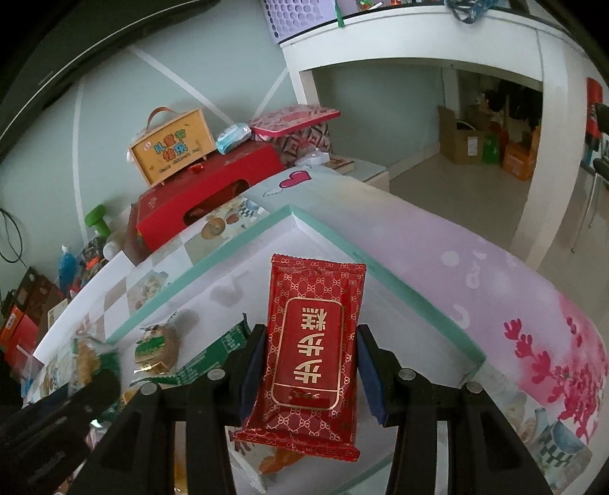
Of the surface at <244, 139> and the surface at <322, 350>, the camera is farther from the surface at <244, 139>.
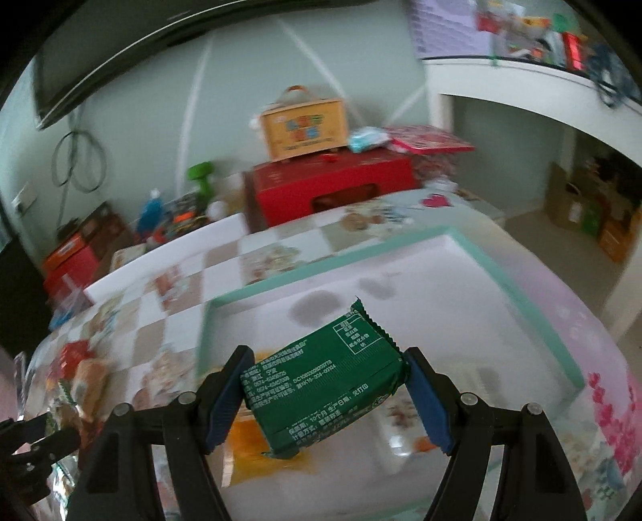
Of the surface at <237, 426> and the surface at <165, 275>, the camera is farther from the surface at <165, 275>.
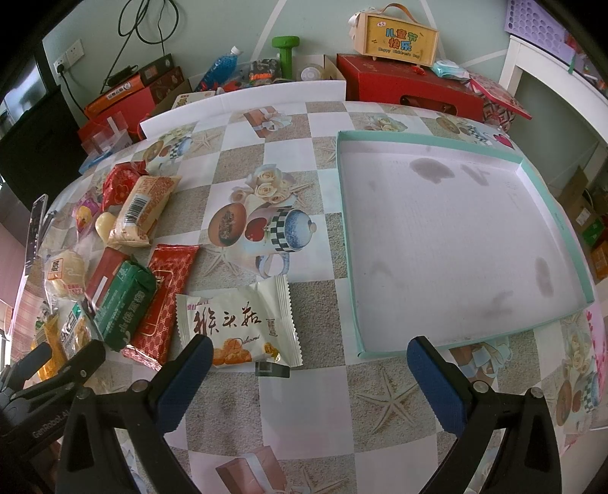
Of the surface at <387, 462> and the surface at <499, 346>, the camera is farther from the surface at <499, 346>.
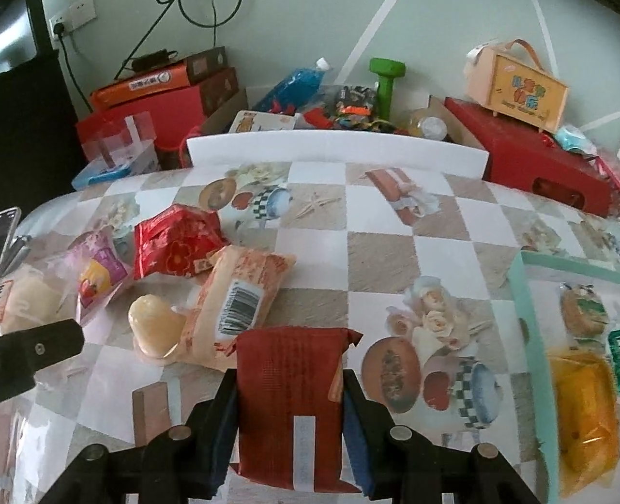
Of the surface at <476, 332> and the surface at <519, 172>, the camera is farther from the surface at <519, 172>.
